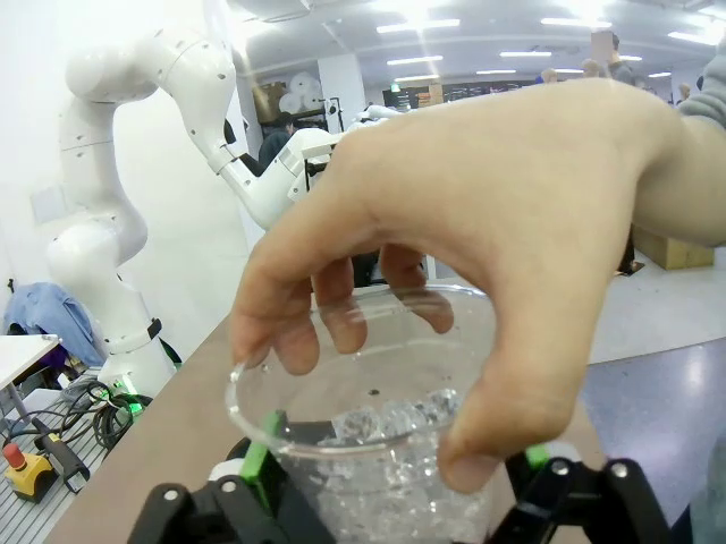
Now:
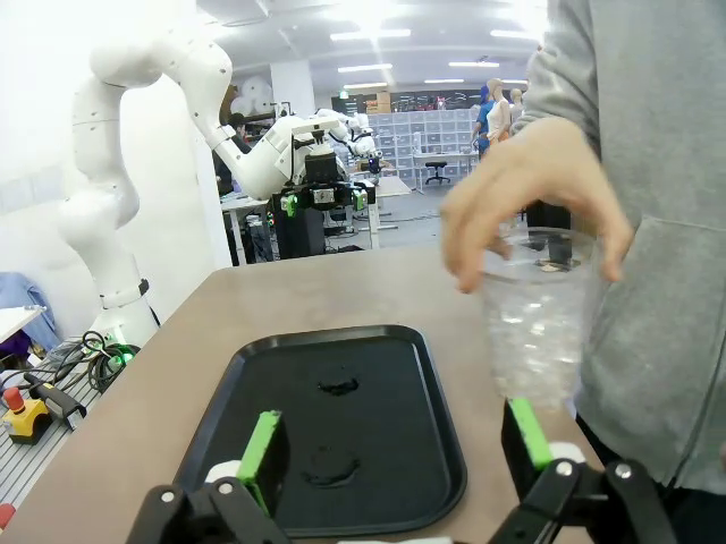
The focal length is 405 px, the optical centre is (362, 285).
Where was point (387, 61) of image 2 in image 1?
[436, 53]
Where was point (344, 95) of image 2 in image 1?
[395, 88]
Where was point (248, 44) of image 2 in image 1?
[293, 40]
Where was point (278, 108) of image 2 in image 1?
[327, 104]
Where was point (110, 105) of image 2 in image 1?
[98, 126]
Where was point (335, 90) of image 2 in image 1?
[386, 83]
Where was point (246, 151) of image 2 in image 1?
[258, 173]
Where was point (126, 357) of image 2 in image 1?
[135, 409]
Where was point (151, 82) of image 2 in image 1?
[147, 93]
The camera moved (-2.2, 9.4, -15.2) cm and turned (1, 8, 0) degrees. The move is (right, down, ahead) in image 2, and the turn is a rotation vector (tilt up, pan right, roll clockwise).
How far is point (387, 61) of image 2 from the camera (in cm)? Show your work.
Match in image 1: (436, 53)
Lens distortion: too large to triangulate
Depth ≈ 522.0 cm
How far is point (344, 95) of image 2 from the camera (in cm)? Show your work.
Match in image 1: (395, 88)
Lens distortion: too large to triangulate
Depth ≈ 528.0 cm
